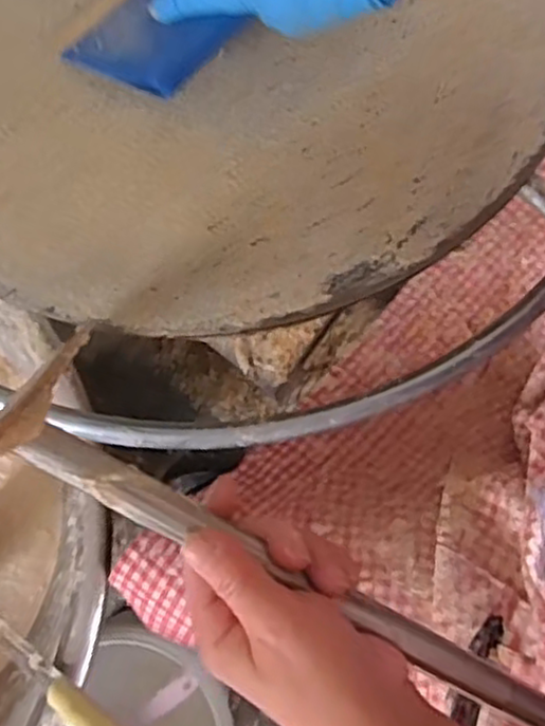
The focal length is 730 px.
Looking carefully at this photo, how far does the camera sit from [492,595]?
0.49m

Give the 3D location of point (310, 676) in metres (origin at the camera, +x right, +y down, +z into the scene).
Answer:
(0.016, 0.121, 0.322)

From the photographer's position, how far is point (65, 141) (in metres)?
0.48

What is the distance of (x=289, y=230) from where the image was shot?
471 millimetres

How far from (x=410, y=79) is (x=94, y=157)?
22.0 centimetres

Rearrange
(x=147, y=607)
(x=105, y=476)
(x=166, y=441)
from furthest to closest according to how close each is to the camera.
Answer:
(x=147, y=607) → (x=166, y=441) → (x=105, y=476)

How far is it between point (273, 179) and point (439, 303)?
10.03 inches

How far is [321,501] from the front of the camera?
57.1 centimetres

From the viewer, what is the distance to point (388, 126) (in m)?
0.47

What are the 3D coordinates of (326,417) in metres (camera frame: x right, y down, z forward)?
(0.037, 0.031, 0.502)

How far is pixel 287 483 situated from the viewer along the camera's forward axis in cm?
59.1

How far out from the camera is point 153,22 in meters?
0.45

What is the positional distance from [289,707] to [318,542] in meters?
0.07

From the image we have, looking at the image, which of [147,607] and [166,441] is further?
[147,607]

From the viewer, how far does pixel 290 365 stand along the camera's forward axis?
0.69 m

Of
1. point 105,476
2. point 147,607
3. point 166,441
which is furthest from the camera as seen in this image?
point 147,607

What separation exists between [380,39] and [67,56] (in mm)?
214

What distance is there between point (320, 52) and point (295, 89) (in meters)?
0.03

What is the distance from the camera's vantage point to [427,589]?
51.5 cm

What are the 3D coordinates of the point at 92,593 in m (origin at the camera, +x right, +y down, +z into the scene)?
(-0.141, 0.174, 0.629)

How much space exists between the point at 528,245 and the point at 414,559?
30.1cm

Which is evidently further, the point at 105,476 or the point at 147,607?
the point at 147,607
